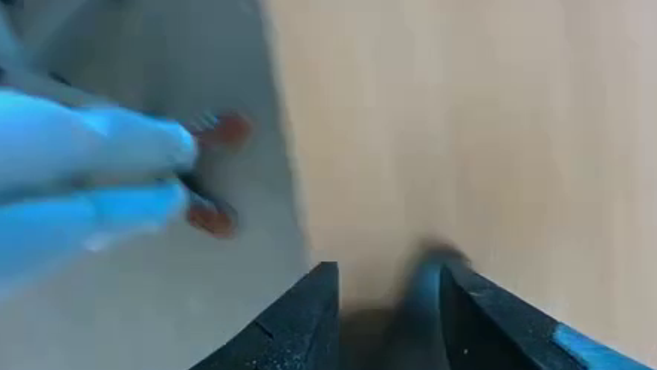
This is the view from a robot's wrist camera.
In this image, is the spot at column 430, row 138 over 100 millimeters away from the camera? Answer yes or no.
Yes
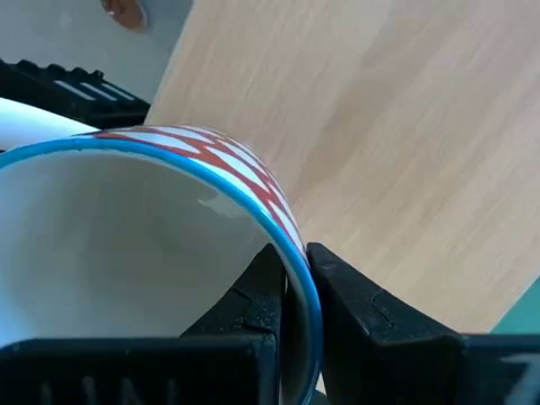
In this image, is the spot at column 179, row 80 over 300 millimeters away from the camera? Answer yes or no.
No
